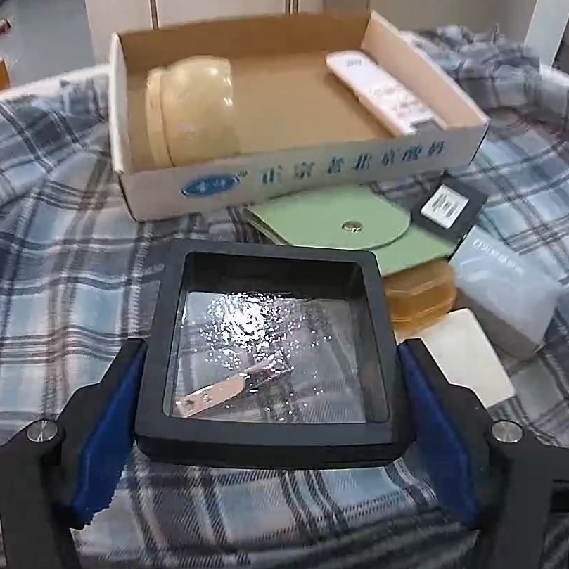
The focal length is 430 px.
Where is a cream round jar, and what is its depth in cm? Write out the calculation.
Position in the image: (194, 109)
Opposite edges: (146, 117), (234, 104)
Size in the image = √((234 − 146)² + (117 − 104)²) = 89 px
Actual size ≈ 4.6 cm
Distance = focal length × actual size / size in the image = 430 × 4.6 / 89 = 22.2 cm
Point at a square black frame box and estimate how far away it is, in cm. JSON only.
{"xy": [275, 260], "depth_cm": 13.6}
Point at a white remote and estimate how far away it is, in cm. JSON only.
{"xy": [387, 91], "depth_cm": 31.9}
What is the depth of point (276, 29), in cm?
35.9
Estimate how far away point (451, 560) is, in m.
0.105
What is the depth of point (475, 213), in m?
0.235
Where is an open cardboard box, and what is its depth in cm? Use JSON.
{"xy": [296, 172], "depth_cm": 24.4}
